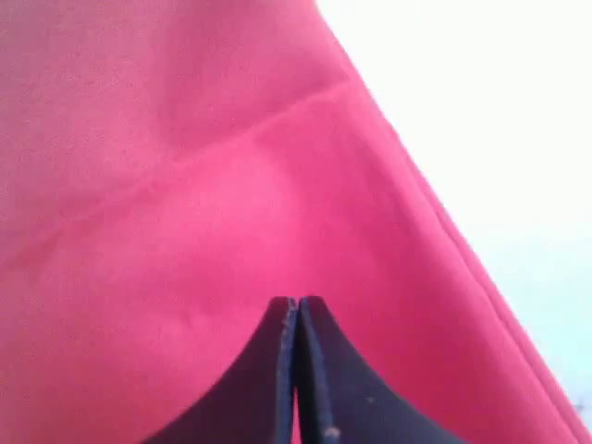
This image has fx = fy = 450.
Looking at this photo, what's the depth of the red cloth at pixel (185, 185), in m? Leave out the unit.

0.186

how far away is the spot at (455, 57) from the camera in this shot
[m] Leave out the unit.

0.199

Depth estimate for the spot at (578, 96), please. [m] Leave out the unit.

0.203

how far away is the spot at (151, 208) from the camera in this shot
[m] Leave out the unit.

0.183

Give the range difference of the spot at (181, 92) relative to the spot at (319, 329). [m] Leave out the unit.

0.089

